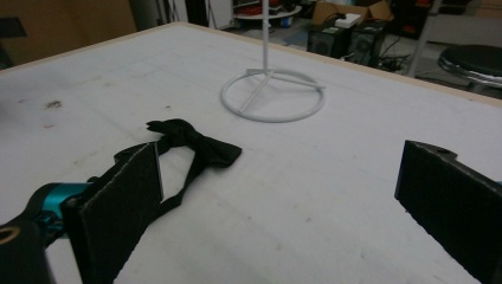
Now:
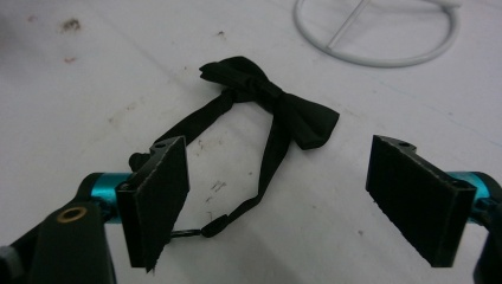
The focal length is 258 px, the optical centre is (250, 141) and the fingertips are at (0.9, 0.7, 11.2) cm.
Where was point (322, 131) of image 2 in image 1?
[227, 158]
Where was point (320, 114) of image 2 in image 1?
[226, 148]
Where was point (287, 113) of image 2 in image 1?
[204, 148]
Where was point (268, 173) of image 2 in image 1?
[186, 183]
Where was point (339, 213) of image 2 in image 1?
[236, 207]
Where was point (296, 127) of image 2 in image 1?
[209, 156]
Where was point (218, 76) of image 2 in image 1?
[159, 128]
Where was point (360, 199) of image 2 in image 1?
[252, 198]
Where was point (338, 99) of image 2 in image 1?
[243, 142]
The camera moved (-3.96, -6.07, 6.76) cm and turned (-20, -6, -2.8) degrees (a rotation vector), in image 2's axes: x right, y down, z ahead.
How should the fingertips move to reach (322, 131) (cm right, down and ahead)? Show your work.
Match in image 1: (227, 158)
Lens distortion: small
Corrected for the turn = (227, 158) rotated by (20, 6, 2.8) degrees = (255, 65)
Shift in x = 255 - 322 = -67 px
Pixels from centre = 255 - 250 = 5 px
Depth = (focal length * move right - pixels from centre * move ahead) / shift = (258 * (-3.96) - 5 * 6.76) / (-67) = (-1021.68 - 33.8) / (-67) = -1055.48 / (-67) = 15.8 cm
Right of the camera = (x - centre x) * depth / focal length = (322 - 250) * 15.8 / 258 = 4.4 cm
Down from the camera = (y - centre y) * depth / focal length = (131 - 141) * 15.8 / 258 = -0.6 cm
Offset = (right, down, depth) - fingertips = (4.4, -0.6, 15.8) - (0.9, 0.7, 11.2) = (3.5, -1.3, 4.6) cm
Between the fingers? no
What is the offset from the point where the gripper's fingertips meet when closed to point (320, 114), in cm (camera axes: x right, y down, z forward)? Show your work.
Match in image 1: (226, 148)
Lens distortion: small
Corrected for the turn = (226, 148) rotated by (20, 6, 2.8) degrees = (255, 54)
Shift in x = 255 - 320 = -65 px
Pixels from centre = 255 - 250 = 5 px
Depth = (focal length * move right - pixels from centre * move ahead) / shift = (258 * (-3.96) - 5 * 6.76) / (-65) = (-1021.68 - 33.8) / (-65) = -1055.48 / (-65) = 16.2 cm
Right of the camera = (x - centre x) * depth / focal length = (320 - 250) * 16.2 / 258 = 4.4 cm
Down from the camera = (y - centre y) * depth / focal length = (114 - 141) * 16.2 / 258 = -1.7 cm
Offset = (right, down, depth) - fingertips = (4.4, -1.7, 16.2) - (0.9, 0.7, 11.2) = (3.5, -2.4, 5.0) cm
Between the fingers? no
